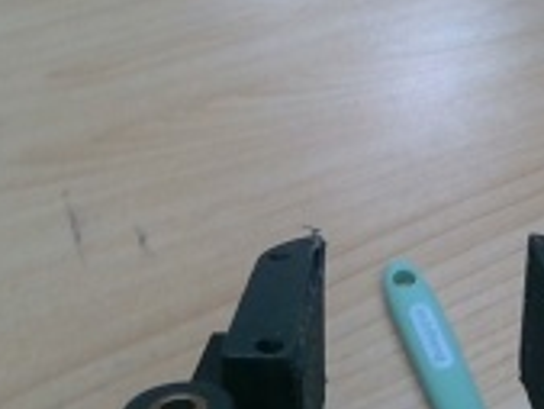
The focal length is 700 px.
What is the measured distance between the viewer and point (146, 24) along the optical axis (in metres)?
0.36

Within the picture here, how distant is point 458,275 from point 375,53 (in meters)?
0.14

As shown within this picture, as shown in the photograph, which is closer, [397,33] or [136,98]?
[136,98]

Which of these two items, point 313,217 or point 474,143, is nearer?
point 313,217

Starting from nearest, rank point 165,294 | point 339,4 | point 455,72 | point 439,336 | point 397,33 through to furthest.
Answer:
point 439,336 → point 165,294 → point 455,72 → point 397,33 → point 339,4

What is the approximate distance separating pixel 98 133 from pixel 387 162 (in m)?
0.12

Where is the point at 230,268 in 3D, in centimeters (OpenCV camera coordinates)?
(-1.4, 2.2, 24.3)

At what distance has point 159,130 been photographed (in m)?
0.30

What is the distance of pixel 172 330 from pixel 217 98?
4.80 inches

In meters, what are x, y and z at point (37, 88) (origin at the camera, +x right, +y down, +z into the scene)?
(-0.103, -0.051, 0.329)

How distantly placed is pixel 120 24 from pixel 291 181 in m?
0.15

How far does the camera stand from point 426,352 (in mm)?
203

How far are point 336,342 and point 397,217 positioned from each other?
0.194 ft

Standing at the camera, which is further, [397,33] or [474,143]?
[397,33]

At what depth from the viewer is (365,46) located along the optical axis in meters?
0.33

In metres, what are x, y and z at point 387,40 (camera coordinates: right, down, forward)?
(0.056, -0.078, 0.336)

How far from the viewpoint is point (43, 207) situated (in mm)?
273

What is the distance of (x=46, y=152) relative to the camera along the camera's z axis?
11.64 inches

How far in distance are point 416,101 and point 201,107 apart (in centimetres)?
9.3

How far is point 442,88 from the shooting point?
1.004 feet

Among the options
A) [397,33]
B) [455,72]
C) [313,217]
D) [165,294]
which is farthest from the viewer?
[397,33]

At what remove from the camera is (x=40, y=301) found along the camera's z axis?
241 millimetres

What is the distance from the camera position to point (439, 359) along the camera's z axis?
20.1 cm
